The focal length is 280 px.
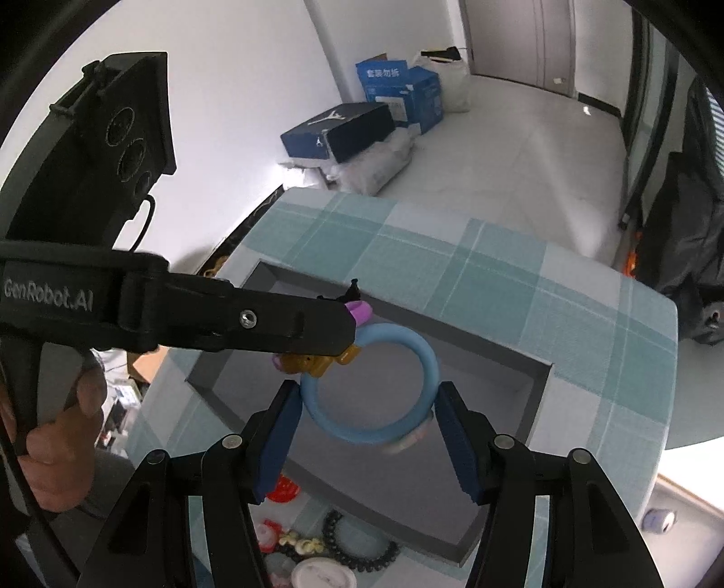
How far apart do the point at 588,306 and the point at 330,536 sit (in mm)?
241

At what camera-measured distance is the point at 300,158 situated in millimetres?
889

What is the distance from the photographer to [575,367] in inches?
5.85

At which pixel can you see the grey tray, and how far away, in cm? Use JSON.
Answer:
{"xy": [539, 385], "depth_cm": 10.9}

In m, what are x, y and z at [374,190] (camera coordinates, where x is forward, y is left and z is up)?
(0.873, -0.017, 0.414)

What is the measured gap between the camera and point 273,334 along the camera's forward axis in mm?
76

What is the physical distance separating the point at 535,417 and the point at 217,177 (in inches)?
40.31

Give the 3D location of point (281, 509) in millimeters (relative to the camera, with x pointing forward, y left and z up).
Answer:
(154, 62, -138)

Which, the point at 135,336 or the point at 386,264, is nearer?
the point at 135,336

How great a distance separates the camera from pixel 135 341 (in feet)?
0.121

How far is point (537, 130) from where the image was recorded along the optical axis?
0.968m

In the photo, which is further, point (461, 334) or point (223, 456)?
point (461, 334)

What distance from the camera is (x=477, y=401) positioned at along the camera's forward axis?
15.5cm

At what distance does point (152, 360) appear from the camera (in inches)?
22.48

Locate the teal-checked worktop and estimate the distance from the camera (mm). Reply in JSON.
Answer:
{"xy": [475, 253], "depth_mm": 207}

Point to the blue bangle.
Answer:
[426, 362]

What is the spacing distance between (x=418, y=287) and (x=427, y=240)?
47 mm

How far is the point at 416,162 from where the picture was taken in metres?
0.972

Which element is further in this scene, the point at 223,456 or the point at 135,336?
the point at 223,456

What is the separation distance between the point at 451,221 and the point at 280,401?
20.2 centimetres
